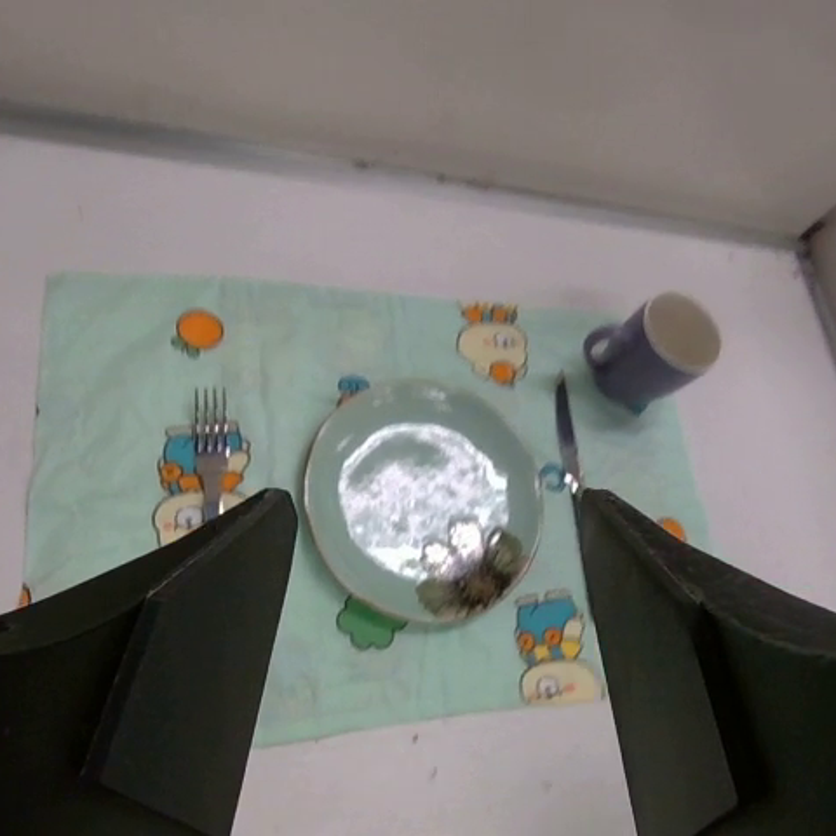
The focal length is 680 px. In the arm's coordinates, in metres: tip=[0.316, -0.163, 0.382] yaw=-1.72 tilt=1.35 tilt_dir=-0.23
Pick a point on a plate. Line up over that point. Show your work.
Plate: pixel (422, 483)
Where the gripper would land: (259, 671)
Gap right in the picture ≈ 0.110 m
Gap up in the picture ≈ 0.148 m
Picture right, in the arm's axes = (cos(yaw), sin(yaw)) = (cos(-1.72), sin(-1.72)) = (-0.149, -0.989)
Picture up, in the arm's axes = (-sin(yaw), cos(yaw)) = (0.989, -0.149)
Move = gap right × picture right + gap up × picture up = 0.110 × (-0.149, -0.989) + 0.148 × (0.989, -0.149) = (0.130, -0.131) m
New position = tip + move = (0.316, -0.163) + (0.130, -0.131) = (0.446, -0.294) m
Length of the move = √(0.130² + (-0.131)²) = 0.185 m
Lined up already (within 0.02 m)? 0.185 ≥ 0.02, so no
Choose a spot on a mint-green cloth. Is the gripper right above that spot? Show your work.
Mint-green cloth: pixel (119, 370)
Where the gripper would land: (259, 671)
Gap right in the picture ≈ -0.127 m
Gap up in the picture ≈ 0.206 m
Picture right, in the arm's axes = (cos(yaw), sin(yaw)) = (cos(-1.72), sin(-1.72)) = (-0.149, -0.989)
Picture up, in the arm's axes = (-sin(yaw), cos(yaw)) = (0.989, -0.149)
Move = gap right × picture right + gap up × picture up = -0.127 × (-0.149, -0.989) + 0.206 × (0.989, -0.149) = (0.223, 0.095) m
New position = tip + move = (0.316, -0.163) + (0.223, 0.095) = (0.539, -0.068) m
Length of the move = √(0.223² + 0.095²) = 0.242 m
Lined up (within 0.02 m)? 0.242 ≥ 0.02, so no
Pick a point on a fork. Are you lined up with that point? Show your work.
Fork: pixel (208, 431)
Where the gripper would land: (259, 671)
Gap right in the picture ≈ -0.058 m
Gap up in the picture ≈ 0.167 m
Picture right, in the arm's axes = (cos(yaw), sin(yaw)) = (cos(-1.72), sin(-1.72)) = (-0.149, -0.989)
Picture up, in the arm's axes = (-sin(yaw), cos(yaw)) = (0.989, -0.149)
Move = gap right × picture right + gap up × picture up = -0.058 × (-0.149, -0.989) + 0.167 × (0.989, -0.149) = (0.174, 0.032) m
New position = tip + move = (0.316, -0.163) + (0.174, 0.032) = (0.490, -0.131) m
Length of the move = √(0.174² + 0.032²) = 0.177 m
Lined up (within 0.02 m)? 0.177 ≥ 0.02, so no
